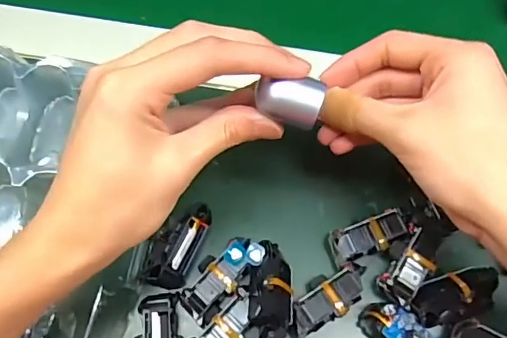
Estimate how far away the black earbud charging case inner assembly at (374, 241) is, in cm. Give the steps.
Edges: (329, 250), (410, 218)
Actual span ≈ 5.4 cm
Span in the image = √((410 − 329)² + (250 − 218)²) = 87 px
Focal length ≈ 500 px
Depth = focal length × actual span ÷ span in the image = 500 × 5.4 ÷ 87 = 31.0 cm
